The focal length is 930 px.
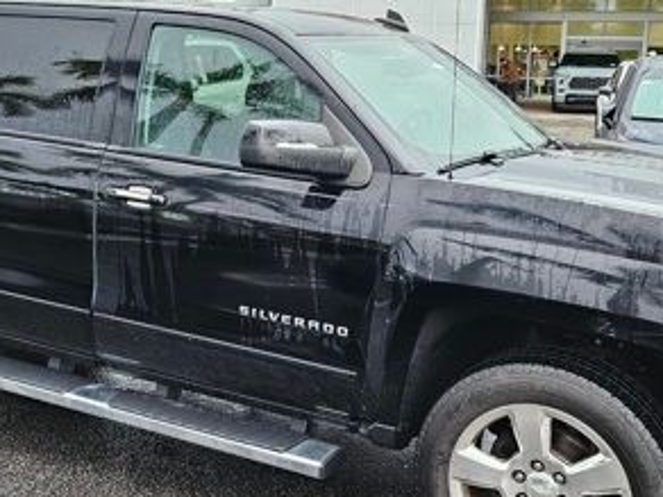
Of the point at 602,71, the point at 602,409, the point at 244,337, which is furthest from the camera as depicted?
the point at 602,71

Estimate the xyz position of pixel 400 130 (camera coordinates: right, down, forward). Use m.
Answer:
(0.25, -0.43, 3.33)

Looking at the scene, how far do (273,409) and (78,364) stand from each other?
3.12ft

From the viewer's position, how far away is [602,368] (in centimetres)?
295

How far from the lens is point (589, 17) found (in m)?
26.1

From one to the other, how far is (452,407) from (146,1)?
2013mm

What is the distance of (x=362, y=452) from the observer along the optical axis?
14.0 ft

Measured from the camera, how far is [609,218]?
2845 millimetres

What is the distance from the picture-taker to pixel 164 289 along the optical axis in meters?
3.52

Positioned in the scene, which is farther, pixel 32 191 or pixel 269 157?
pixel 32 191

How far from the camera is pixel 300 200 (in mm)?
3233

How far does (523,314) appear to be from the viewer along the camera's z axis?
2968mm

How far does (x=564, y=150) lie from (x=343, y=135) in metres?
1.17

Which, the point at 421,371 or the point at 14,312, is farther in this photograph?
the point at 14,312

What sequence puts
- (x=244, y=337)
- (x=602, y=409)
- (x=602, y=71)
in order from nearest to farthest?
(x=602, y=409) → (x=244, y=337) → (x=602, y=71)

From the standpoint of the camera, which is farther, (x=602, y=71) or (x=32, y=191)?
(x=602, y=71)

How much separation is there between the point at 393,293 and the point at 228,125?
93 cm

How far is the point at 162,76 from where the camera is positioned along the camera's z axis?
143 inches

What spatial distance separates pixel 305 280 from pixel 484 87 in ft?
5.52

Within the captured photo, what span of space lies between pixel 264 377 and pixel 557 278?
45.2 inches

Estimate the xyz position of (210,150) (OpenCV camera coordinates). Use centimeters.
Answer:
(-46, -37, 346)

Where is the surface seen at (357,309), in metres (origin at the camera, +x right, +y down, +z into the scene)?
(0.09, 0.20, 3.18)

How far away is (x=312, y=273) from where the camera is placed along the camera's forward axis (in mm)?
3230
